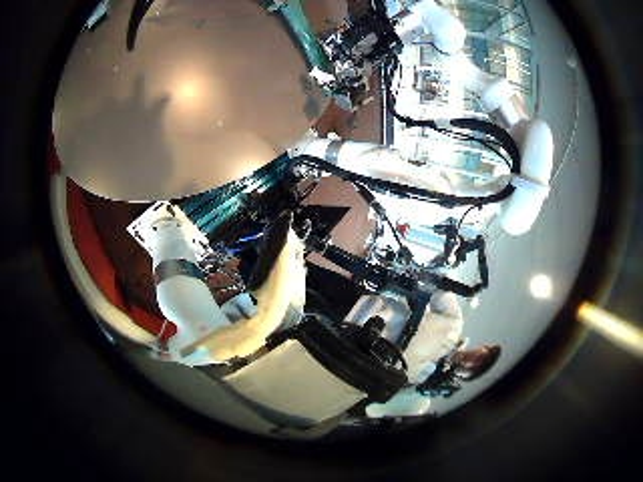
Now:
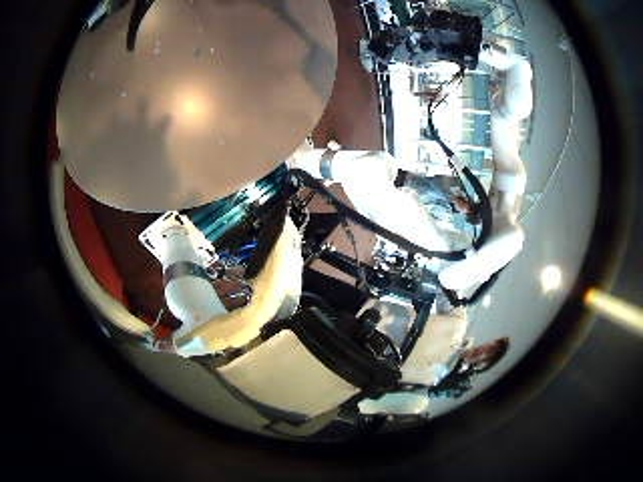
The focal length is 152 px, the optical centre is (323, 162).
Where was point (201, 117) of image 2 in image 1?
[200, 100]
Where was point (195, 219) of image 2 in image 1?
[188, 210]
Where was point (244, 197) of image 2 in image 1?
[241, 187]
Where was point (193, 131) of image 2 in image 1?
[191, 114]
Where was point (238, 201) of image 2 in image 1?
[234, 191]
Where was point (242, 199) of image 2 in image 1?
[239, 189]
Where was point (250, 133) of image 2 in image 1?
[251, 117]
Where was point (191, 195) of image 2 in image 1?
[187, 182]
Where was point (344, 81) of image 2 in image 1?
hidden
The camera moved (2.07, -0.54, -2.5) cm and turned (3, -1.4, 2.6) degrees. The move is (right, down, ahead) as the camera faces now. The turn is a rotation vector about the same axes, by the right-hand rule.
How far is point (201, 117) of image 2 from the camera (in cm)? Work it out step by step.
In image 1: (200, 100)
Lens distortion: too large to triangulate
Estimated depth ≈ 22.5 cm
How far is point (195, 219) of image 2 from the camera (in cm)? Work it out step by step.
In image 1: (188, 210)
Lens distortion: too large to triangulate
Estimated depth ≈ 28.2 cm
